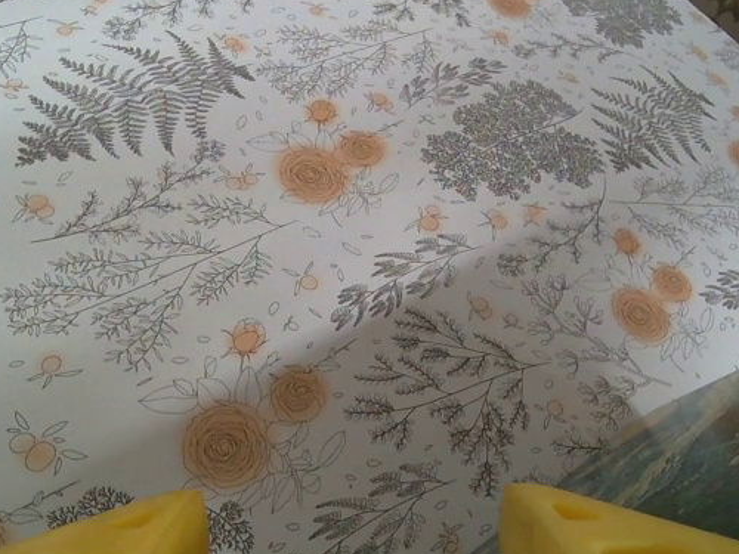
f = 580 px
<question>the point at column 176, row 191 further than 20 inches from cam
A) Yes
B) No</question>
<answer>B</answer>
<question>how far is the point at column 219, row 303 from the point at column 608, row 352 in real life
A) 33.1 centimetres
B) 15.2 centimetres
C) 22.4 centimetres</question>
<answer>C</answer>
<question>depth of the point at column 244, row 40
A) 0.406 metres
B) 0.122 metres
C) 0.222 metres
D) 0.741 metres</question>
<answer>A</answer>
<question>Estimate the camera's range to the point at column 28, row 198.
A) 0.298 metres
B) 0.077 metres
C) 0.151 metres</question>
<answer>A</answer>
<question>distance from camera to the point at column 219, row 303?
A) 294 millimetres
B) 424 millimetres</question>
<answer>A</answer>
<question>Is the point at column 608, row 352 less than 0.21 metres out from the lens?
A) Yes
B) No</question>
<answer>B</answer>
